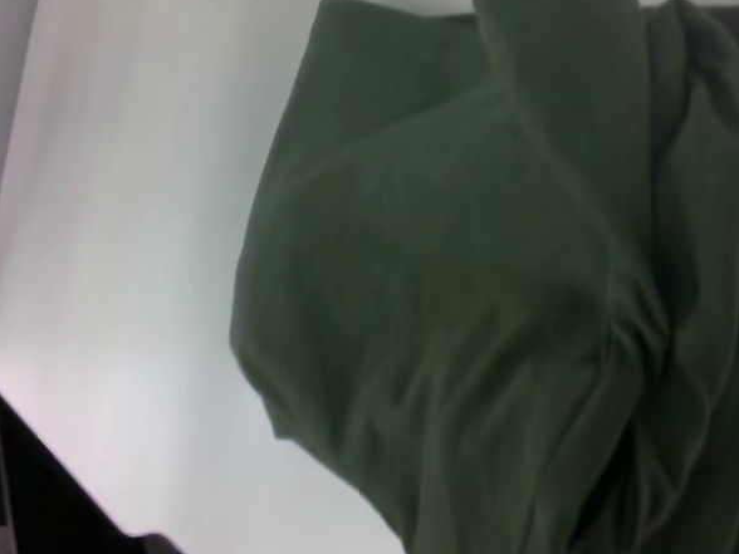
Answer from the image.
Work out which of the spot at (84, 353) and the spot at (230, 69) is closer to the camera.
A: the spot at (230, 69)
B: the spot at (84, 353)
Answer: A
Work out which of the spot at (529, 268) and the spot at (375, 14) is closer to the camera.
A: the spot at (529, 268)
B: the spot at (375, 14)
Answer: A
Work out which of the spot at (465, 230) and the spot at (58, 171) is closer to the camera.
A: the spot at (58, 171)
B: the spot at (465, 230)
Answer: B
What is the distance between the spot at (30, 54) and the spot at (465, 230), measured point to point?
A: 626 mm
B: 318 mm
Answer: A
